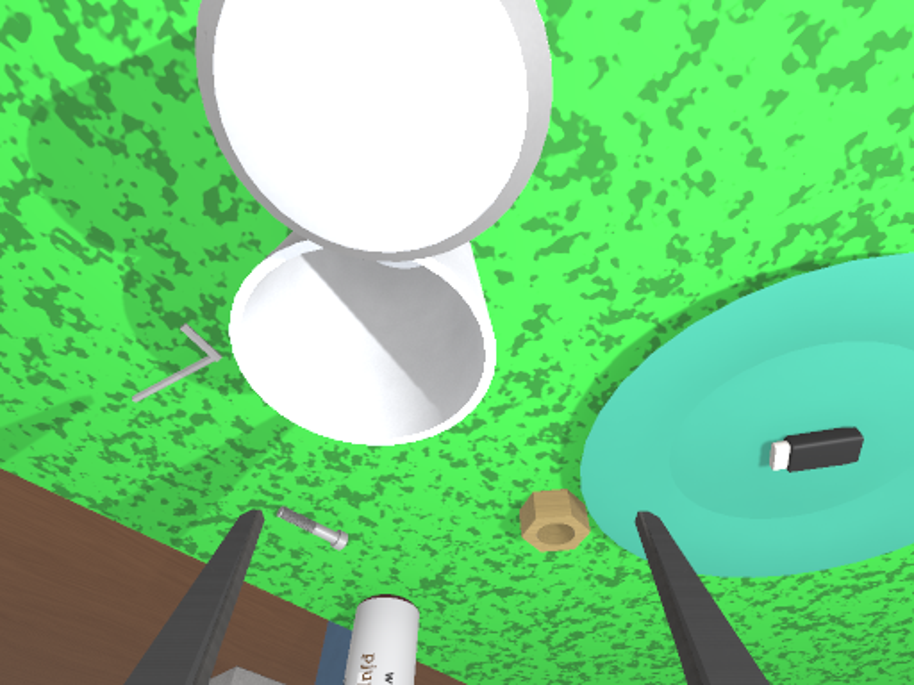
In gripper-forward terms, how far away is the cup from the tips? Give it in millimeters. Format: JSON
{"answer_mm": 91}
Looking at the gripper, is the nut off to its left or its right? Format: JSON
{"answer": "right"}
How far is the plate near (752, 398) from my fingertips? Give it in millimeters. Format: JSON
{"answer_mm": 231}
